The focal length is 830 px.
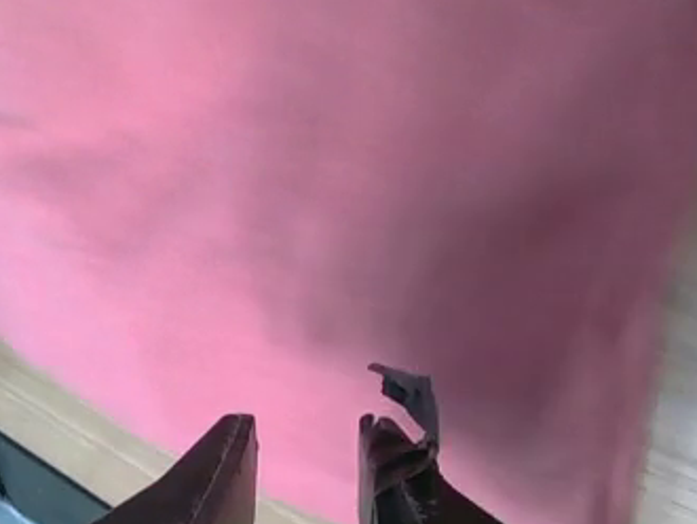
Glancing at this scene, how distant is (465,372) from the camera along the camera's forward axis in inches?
6.10

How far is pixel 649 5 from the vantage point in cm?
10.3

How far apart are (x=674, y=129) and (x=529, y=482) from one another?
82 mm

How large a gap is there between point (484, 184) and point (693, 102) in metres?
0.033

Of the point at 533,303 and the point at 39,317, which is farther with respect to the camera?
the point at 39,317

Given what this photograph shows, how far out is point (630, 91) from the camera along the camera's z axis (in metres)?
0.110

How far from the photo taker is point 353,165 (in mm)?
142

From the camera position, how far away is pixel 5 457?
1.535ft

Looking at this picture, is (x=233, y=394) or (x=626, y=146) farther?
(x=233, y=394)

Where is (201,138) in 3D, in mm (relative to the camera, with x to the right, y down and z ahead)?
(-28, -23, 158)

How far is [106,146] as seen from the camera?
0.175 meters

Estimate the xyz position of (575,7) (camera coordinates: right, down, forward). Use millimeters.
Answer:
(29, -32, 108)

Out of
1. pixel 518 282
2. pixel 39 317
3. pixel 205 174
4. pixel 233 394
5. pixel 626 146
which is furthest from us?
pixel 39 317

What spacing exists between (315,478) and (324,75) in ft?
0.381

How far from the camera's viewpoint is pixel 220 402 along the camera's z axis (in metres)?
0.214

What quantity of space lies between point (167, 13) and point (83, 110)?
0.122 feet

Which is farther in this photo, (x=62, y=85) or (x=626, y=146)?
(x=62, y=85)

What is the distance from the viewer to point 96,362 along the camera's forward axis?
0.799ft

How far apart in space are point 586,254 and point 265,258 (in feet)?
0.214

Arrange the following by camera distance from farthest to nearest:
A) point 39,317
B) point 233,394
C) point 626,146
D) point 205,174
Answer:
point 39,317 > point 233,394 > point 205,174 > point 626,146

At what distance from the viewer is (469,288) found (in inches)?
5.63

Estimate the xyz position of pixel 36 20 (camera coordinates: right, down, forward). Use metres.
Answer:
(-0.063, -0.048, 0.167)
